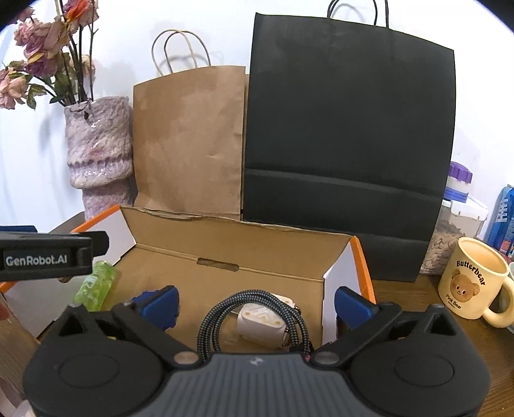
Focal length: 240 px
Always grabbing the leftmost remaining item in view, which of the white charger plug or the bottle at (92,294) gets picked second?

the white charger plug

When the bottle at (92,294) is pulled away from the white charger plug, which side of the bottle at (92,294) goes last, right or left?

right

